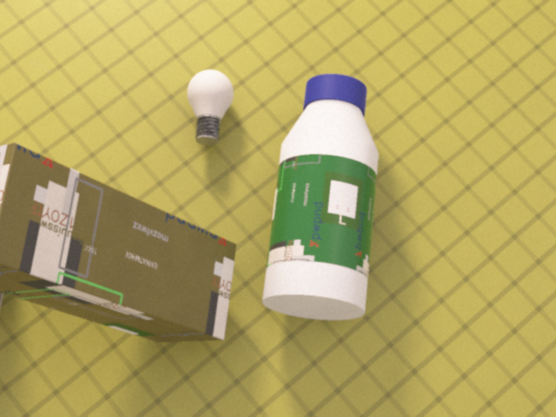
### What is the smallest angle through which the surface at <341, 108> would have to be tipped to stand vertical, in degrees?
63

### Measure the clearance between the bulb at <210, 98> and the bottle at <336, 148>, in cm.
3.2

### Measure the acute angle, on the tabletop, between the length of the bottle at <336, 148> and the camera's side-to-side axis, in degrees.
83

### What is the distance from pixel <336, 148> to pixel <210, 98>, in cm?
7.3

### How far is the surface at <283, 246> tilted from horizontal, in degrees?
46

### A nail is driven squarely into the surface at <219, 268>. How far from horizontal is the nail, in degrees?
40

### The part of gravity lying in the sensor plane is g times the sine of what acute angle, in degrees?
19

